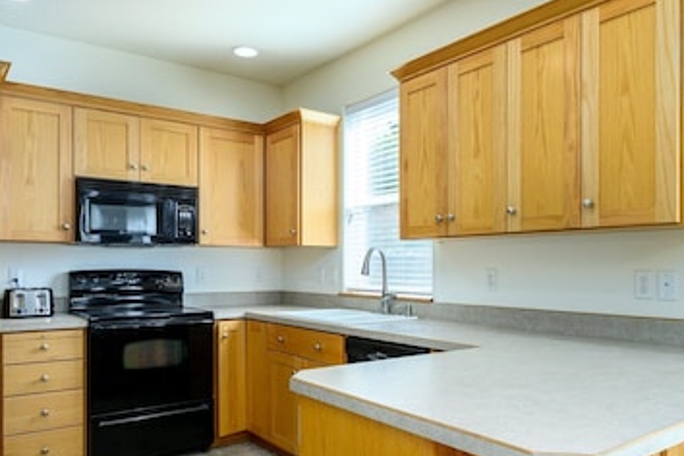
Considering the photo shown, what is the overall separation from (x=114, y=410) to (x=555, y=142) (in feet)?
9.13

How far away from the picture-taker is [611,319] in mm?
2271

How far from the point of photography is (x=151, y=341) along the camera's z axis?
10.9ft

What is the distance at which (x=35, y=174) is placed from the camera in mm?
3381

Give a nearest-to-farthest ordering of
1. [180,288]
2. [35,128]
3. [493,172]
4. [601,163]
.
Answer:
[601,163] < [493,172] < [35,128] < [180,288]

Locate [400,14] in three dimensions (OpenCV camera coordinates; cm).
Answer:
(36, -127, 336)

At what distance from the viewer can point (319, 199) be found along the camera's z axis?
3.96m

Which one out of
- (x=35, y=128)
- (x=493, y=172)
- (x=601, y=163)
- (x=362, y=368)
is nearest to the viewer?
(x=362, y=368)

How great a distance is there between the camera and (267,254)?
15.1 feet

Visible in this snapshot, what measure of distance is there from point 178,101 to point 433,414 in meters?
3.71

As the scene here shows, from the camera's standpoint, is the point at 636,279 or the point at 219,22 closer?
the point at 636,279

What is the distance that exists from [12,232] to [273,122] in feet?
6.10

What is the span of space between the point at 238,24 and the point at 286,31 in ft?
1.03

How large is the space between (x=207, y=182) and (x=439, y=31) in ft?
6.25

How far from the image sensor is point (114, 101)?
3633 millimetres

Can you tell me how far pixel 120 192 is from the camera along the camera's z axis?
3.59 m

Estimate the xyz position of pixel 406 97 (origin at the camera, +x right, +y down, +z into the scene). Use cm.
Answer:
(34, -68, 292)

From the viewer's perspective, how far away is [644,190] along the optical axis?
1900 millimetres

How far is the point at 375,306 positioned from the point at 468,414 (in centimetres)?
249

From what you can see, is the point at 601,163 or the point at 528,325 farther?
the point at 528,325

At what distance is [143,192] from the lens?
3682 mm

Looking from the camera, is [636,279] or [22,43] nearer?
[636,279]

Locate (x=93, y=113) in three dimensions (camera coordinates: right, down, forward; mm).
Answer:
(-1578, -725, 3589)
